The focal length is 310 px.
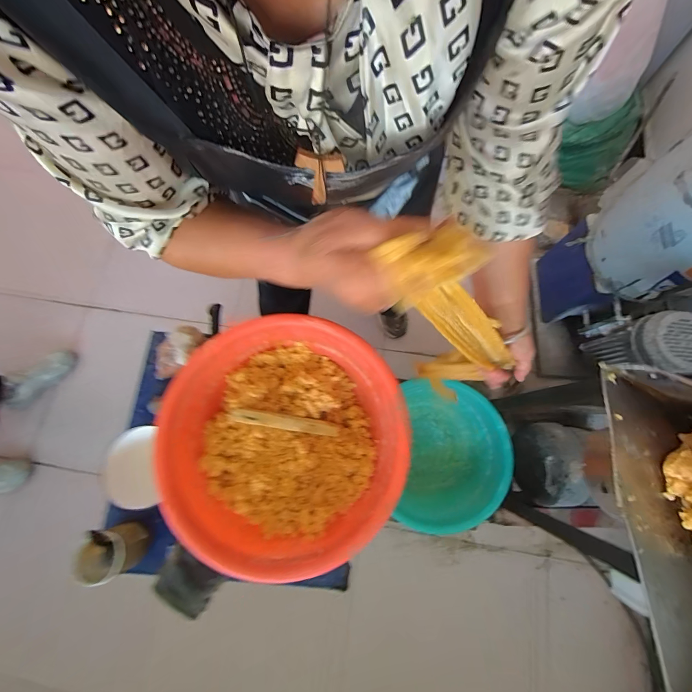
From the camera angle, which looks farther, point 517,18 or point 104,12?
point 517,18

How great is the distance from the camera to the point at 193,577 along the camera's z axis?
24.32 inches

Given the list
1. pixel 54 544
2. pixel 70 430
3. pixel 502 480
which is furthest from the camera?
pixel 54 544

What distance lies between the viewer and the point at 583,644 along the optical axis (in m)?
0.964

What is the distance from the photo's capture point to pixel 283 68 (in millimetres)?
153

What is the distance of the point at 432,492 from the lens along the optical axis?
1038 millimetres

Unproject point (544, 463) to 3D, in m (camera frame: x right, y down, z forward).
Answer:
(0.530, 0.314, 0.829)

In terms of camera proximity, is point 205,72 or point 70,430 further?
point 70,430

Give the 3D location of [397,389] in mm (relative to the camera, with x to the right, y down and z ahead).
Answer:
(94, 78, 561)

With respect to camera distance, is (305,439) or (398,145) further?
(305,439)

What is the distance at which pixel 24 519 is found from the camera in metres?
1.282

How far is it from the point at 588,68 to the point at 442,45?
0.476 ft

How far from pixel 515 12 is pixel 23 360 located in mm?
1657

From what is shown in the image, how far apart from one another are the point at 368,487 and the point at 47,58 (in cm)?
62.0

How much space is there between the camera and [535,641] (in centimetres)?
98.2

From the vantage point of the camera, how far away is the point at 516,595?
1.027 m

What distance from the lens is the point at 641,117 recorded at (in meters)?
1.248

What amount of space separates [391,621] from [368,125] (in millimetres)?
1406

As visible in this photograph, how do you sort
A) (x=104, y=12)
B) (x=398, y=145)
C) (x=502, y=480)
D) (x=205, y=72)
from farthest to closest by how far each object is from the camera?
(x=502, y=480)
(x=398, y=145)
(x=205, y=72)
(x=104, y=12)

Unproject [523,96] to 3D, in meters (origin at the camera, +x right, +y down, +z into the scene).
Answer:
(0.132, -0.185, 0.231)

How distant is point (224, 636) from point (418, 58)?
1375 millimetres

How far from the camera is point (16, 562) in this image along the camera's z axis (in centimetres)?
123.0

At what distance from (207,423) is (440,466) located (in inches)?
31.62
